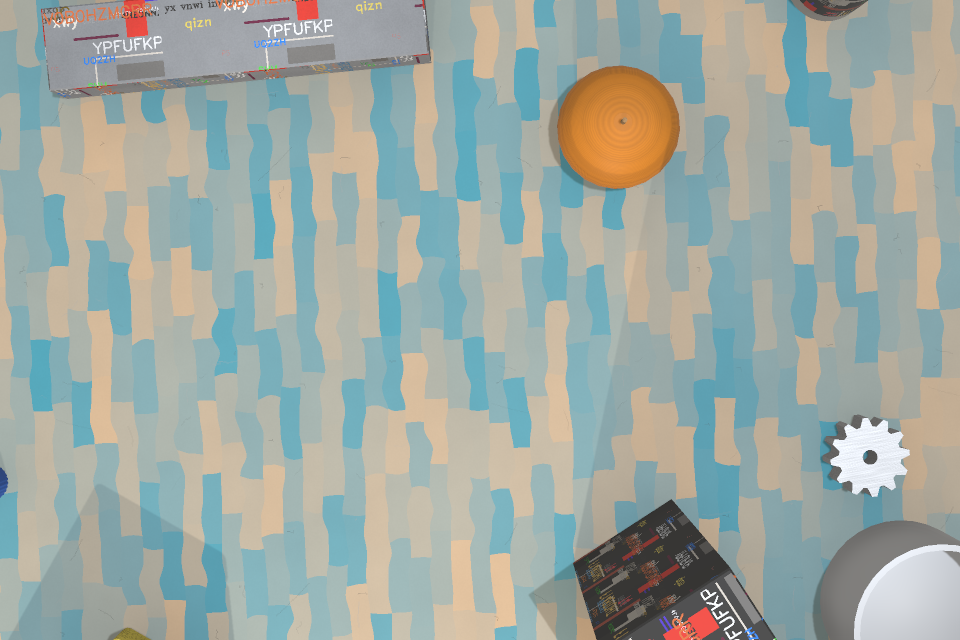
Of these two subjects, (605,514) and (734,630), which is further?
(605,514)

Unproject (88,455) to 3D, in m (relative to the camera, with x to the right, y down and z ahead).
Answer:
(-0.208, 0.072, 0.849)

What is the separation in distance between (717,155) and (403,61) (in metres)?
0.172

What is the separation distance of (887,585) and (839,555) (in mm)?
31

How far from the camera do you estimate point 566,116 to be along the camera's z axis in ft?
2.630

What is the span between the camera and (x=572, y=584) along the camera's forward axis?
2.788 ft

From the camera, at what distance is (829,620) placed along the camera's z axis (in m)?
0.829

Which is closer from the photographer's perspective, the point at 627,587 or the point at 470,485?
the point at 627,587

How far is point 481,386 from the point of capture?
0.848 m

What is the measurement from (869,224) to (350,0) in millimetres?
295

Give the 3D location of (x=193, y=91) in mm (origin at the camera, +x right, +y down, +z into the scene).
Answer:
(-151, -121, 845)

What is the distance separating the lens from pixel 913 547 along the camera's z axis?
774 millimetres

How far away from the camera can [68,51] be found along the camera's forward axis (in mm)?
808

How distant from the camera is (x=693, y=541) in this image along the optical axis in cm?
72.5

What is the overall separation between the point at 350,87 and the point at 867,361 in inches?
12.17

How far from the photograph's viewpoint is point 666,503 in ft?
2.772

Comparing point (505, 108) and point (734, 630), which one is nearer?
point (734, 630)
